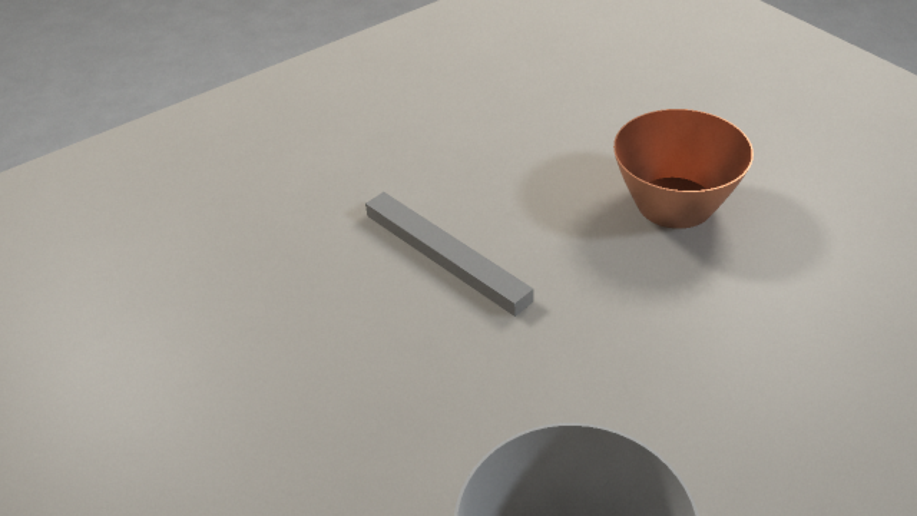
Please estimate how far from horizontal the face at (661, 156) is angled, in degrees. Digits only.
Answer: 66
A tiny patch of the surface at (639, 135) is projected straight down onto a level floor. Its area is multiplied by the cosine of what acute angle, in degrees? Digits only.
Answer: 70
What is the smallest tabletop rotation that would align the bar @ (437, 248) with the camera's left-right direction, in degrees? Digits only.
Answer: 45
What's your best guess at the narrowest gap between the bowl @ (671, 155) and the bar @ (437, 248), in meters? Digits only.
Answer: 0.11
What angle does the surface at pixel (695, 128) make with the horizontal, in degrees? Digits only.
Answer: 71
